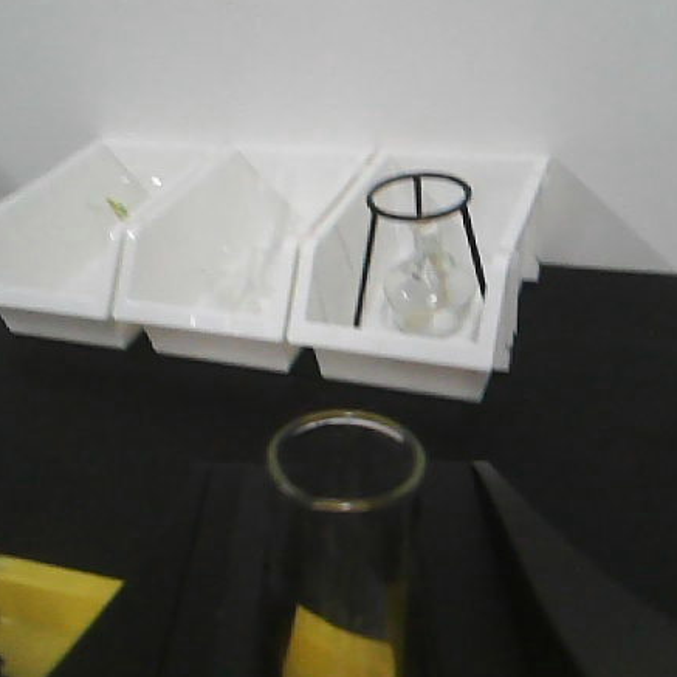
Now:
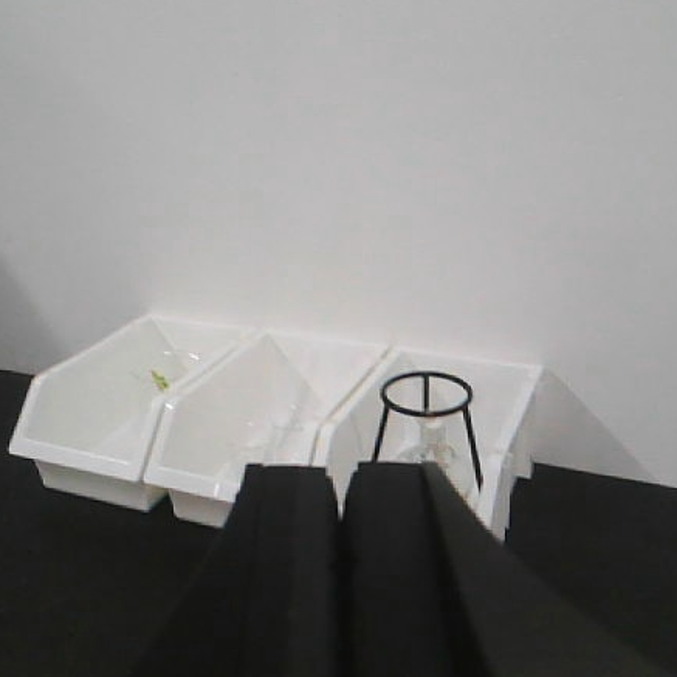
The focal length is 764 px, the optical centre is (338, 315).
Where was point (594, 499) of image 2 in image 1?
[606, 296]
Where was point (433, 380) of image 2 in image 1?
[424, 182]
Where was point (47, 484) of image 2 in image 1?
[13, 330]
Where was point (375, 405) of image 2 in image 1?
[362, 215]
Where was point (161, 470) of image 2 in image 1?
[131, 304]
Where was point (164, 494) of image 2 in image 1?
[140, 330]
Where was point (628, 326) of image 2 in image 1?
[647, 96]
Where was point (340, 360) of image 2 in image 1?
[319, 170]
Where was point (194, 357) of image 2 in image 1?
[156, 181]
